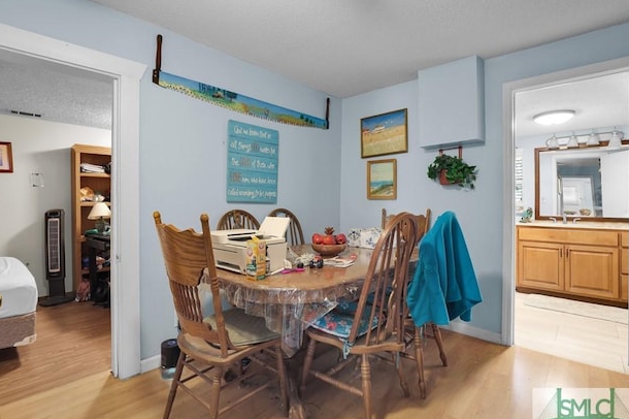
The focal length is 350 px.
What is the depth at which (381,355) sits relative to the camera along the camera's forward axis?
2402 millimetres

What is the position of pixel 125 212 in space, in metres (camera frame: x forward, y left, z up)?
(2.09, 1.15, -0.02)

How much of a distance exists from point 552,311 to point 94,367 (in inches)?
161

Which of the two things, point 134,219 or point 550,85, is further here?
point 550,85

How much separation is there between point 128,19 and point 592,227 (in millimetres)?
4622

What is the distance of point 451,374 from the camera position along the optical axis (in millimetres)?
2224

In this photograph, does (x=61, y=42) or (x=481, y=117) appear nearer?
(x=61, y=42)

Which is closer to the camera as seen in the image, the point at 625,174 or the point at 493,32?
the point at 493,32

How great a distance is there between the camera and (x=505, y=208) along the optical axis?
271 cm

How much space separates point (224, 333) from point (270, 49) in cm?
206

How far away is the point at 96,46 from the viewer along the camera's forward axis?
1994 mm

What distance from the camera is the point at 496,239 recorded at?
9.10 feet

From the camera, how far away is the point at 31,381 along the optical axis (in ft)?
6.95

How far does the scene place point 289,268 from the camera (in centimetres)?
172

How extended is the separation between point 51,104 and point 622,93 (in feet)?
18.0

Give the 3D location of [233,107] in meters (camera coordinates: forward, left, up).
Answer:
(2.71, 0.63, 0.79)

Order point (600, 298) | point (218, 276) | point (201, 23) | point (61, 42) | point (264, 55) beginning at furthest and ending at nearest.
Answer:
point (600, 298)
point (264, 55)
point (201, 23)
point (61, 42)
point (218, 276)

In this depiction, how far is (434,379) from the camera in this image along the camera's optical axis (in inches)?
85.0

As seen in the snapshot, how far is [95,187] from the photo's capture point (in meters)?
4.44

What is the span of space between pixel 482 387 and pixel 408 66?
2411 millimetres

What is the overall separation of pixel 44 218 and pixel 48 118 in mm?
1162

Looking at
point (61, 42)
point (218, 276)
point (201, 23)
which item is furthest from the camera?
point (201, 23)

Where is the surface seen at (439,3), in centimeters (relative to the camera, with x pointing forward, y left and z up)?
(203, -72, 119)
